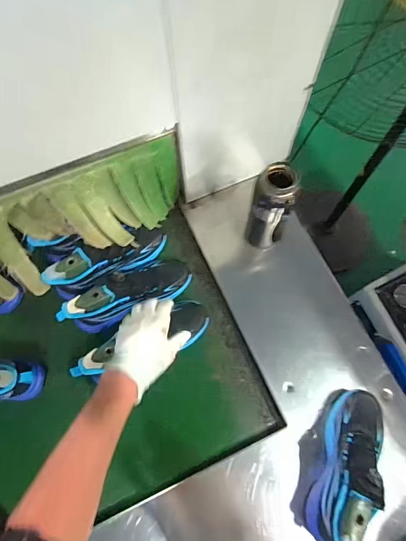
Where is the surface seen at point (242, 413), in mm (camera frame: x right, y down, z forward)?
(81, 294, 696)

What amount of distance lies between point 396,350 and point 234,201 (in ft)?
1.743

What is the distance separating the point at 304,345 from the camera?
0.732 meters

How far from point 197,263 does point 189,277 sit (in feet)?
0.168

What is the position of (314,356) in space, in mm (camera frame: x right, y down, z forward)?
(236, 184, 721)

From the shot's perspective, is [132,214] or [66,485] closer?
[66,485]

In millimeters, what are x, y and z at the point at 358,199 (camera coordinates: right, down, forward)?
(602, -273, 1312)

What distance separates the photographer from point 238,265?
786mm

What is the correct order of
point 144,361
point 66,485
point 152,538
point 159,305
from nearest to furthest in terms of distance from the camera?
point 66,485
point 144,361
point 159,305
point 152,538

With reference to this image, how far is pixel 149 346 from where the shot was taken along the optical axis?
18.66 inches

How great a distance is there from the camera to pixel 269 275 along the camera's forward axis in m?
0.785

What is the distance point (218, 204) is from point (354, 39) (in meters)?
0.497

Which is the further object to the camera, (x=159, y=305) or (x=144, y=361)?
(x=159, y=305)

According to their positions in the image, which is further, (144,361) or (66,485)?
(144,361)

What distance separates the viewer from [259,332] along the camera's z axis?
2.465ft

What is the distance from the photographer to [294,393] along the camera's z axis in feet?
2.288

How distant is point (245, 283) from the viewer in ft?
2.568

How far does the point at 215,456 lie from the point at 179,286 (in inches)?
13.68

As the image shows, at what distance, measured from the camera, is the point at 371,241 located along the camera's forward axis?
131.5 centimetres

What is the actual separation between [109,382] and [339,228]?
4.145ft

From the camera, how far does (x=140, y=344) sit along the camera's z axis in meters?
0.473

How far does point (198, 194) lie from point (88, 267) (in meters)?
0.312

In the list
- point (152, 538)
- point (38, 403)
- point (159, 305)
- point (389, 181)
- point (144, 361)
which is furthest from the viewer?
point (389, 181)
